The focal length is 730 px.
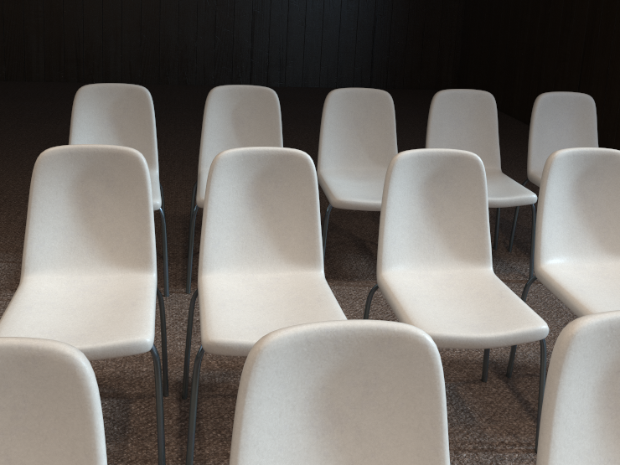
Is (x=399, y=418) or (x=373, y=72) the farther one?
(x=373, y=72)

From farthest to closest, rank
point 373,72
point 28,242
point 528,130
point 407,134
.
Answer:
point 373,72 → point 528,130 → point 407,134 → point 28,242

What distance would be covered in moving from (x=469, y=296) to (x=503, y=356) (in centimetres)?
68

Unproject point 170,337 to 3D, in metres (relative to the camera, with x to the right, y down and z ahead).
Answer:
(-0.57, 0.42, 3.11)

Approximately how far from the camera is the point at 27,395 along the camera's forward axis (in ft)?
4.25

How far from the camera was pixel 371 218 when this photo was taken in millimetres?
4561

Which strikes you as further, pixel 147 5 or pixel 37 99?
pixel 147 5

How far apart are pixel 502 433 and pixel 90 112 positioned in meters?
2.29

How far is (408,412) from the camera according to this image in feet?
4.71

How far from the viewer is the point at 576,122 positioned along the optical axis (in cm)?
403

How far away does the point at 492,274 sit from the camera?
2679mm

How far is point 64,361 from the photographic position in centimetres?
127

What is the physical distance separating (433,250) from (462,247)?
0.11 m

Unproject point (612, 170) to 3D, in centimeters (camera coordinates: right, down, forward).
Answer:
(115, -23, 279)

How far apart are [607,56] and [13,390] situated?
5807mm

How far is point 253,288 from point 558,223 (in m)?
1.18

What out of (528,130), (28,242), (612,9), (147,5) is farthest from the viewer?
(147,5)

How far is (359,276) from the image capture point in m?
3.75

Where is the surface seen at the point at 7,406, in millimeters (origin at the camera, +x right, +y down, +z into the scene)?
(-508, 288, 1301)

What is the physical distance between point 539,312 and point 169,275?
1.76 m

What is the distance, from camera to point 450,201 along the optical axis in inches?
106

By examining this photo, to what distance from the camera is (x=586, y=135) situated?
4.03 metres

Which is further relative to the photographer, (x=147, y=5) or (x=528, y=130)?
(x=147, y=5)
